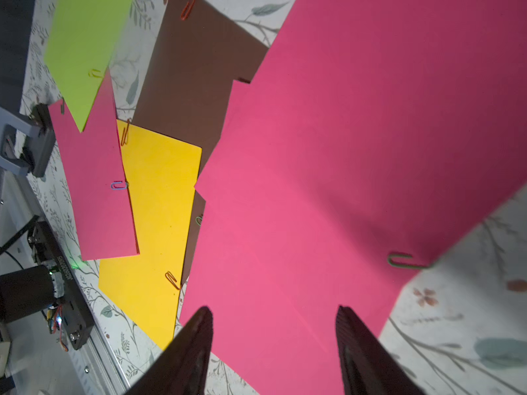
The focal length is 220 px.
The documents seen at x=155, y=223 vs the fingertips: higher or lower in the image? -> higher
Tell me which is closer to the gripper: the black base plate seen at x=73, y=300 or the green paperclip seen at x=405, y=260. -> the green paperclip
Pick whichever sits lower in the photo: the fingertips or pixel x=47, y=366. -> pixel x=47, y=366
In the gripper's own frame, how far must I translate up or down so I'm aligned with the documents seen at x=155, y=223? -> down: 3.7 cm
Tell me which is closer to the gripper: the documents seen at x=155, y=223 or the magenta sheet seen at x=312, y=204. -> the magenta sheet
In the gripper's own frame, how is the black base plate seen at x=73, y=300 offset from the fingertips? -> left: 29.5 cm, down: 18.3 cm, forward: 15.6 cm
